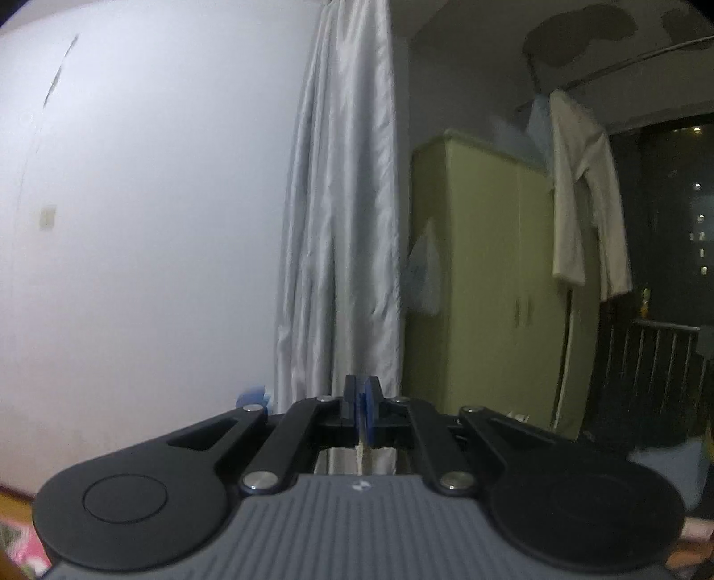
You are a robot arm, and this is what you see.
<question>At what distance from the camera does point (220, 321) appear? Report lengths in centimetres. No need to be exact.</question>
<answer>121 cm from the camera.</answer>
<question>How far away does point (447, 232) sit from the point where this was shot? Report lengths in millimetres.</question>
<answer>Around 1068 mm.</answer>
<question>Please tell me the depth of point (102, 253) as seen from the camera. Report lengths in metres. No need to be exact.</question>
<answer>I'd say 1.01 m.</answer>
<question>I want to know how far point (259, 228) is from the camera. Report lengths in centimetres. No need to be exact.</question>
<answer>I'd say 122 cm.</answer>
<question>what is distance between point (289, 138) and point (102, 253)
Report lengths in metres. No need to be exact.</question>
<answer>It comes to 0.90 m.</answer>
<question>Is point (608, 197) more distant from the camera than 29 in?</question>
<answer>yes</answer>
